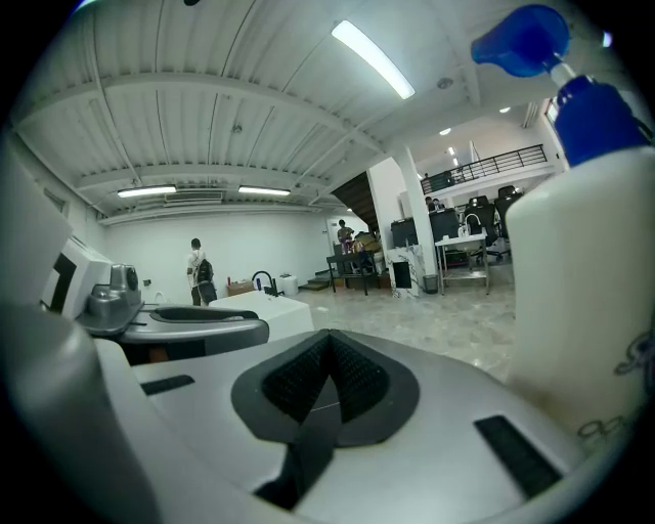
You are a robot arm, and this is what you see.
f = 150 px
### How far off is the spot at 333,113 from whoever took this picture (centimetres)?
That's 189.5 centimetres.

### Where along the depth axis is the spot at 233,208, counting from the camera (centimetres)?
397.5 centimetres, roughly.

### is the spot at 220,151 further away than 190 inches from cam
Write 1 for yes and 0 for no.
0

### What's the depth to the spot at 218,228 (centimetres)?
It's about 403.2 centimetres away.

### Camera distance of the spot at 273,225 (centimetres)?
About 507.4 centimetres.

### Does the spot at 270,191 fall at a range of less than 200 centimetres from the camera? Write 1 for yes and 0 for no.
0

